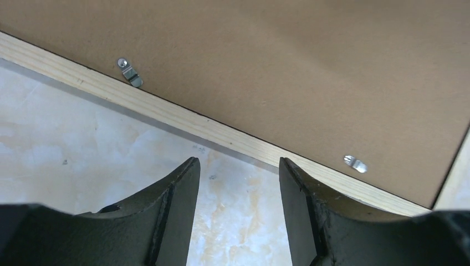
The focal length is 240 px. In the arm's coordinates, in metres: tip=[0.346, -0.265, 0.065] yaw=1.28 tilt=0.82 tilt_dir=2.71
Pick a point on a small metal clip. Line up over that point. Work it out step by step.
Small metal clip: at (129, 73)
Where the gripper would land: (230, 153)
Error right in the picture ~ -0.072 m
Error up in the picture ~ 0.060 m
Picture right, in the arm's axes = (cos(yaw), sin(yaw)) = (cos(1.28), sin(1.28)) = (0.287, 0.958)
Picture up, in the arm's axes = (-sin(yaw), cos(yaw)) = (-0.958, 0.287)
Move = error right * picture right + error up * picture up = -0.072 * (0.287, 0.958) + 0.060 * (-0.958, 0.287) = (-0.078, -0.052) m
New position = tip + move = (0.346, -0.265) + (-0.078, -0.052) = (0.268, -0.317) m
Length of the move = sqrt((-0.078)**2 + (-0.052)**2) = 0.094 m
Lined up already (within 0.02 m)? 0.094 >= 0.02, so no
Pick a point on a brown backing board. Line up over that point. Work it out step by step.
Brown backing board: at (333, 77)
Where the gripper would land: (230, 153)
Error right in the picture ~ 0.084 m
Error up in the picture ~ 0.063 m
Picture right, in the arm's axes = (cos(yaw), sin(yaw)) = (cos(1.28), sin(1.28)) = (0.287, 0.958)
Picture up, in the arm's axes = (-sin(yaw), cos(yaw)) = (-0.958, 0.287)
Move = error right * picture right + error up * picture up = 0.084 * (0.287, 0.958) + 0.063 * (-0.958, 0.287) = (-0.036, 0.099) m
New position = tip + move = (0.346, -0.265) + (-0.036, 0.099) = (0.310, -0.166) m
Length of the move = sqrt((-0.036)**2 + 0.099**2) = 0.105 m
Lined up already (within 0.02 m)? 0.105 >= 0.02, so no
